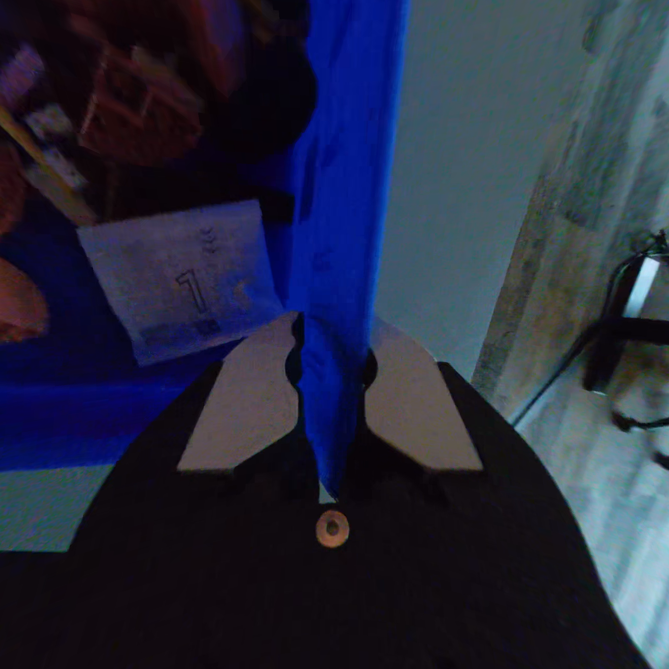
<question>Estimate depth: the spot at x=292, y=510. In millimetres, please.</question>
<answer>That's 52 mm.</answer>
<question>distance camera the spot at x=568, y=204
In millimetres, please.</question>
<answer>Estimated at 992 mm.</answer>
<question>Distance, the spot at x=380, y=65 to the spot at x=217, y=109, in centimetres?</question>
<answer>Estimated: 9.5 cm.</answer>
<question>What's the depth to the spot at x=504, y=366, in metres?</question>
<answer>About 1.046 m.</answer>
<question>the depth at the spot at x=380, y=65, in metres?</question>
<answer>I'd say 0.087 m.</answer>
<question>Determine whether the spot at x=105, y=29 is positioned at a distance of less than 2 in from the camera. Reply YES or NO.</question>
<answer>NO</answer>
